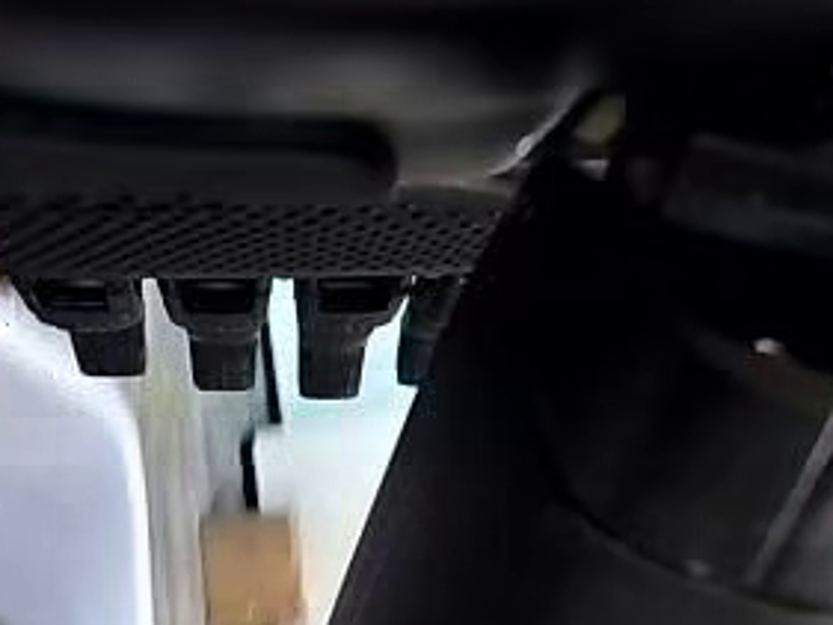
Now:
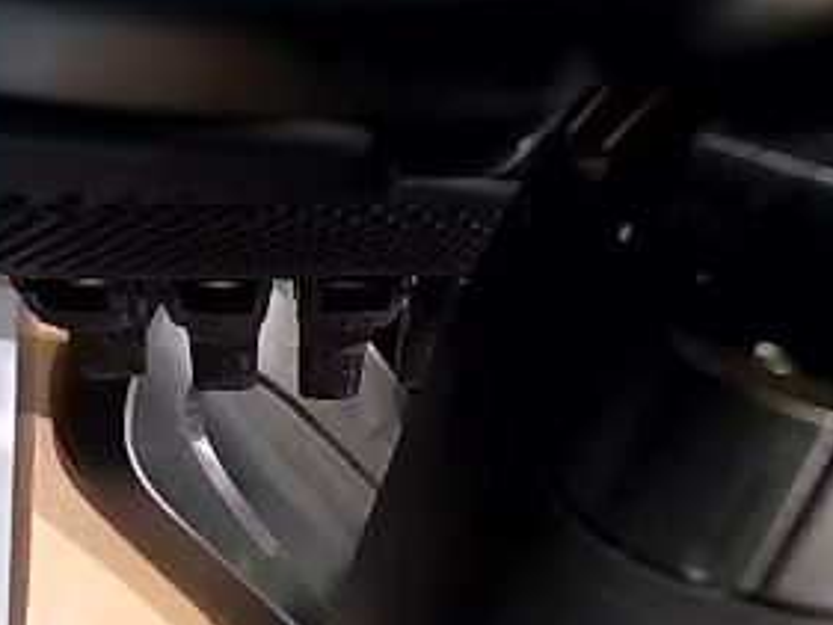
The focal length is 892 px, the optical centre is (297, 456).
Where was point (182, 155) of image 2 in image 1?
on the gripper
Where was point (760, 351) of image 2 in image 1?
on the gripper
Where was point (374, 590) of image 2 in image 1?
on the gripper
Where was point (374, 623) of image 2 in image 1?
on the gripper
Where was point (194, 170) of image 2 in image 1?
on the gripper
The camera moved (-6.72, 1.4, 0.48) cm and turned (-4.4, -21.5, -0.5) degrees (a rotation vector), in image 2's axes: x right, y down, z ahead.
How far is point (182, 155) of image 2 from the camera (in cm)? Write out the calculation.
Match in image 1: it moves with the camera, so can't triangulate
Depth ≈ 6.0 cm
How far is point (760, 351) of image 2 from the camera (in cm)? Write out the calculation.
Match in image 1: it moves with the camera, so can't triangulate
Depth ≈ 5.2 cm
